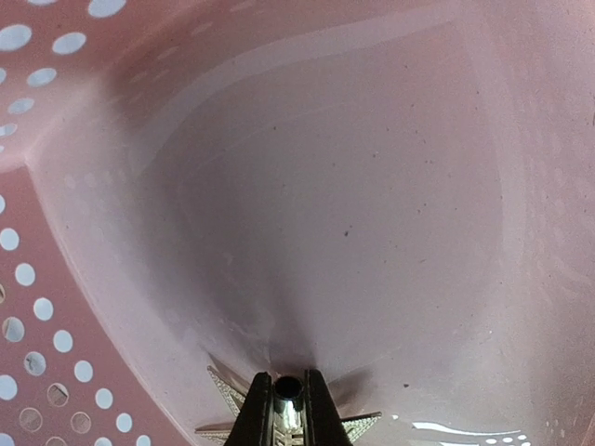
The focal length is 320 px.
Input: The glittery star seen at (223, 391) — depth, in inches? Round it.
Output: about 4 in
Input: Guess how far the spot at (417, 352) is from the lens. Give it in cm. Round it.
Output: about 8 cm
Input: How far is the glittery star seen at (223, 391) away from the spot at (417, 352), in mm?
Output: about 71 mm
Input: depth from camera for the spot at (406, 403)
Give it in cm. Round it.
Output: about 9 cm
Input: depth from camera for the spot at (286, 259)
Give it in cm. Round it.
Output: about 8 cm
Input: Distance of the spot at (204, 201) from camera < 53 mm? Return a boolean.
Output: false
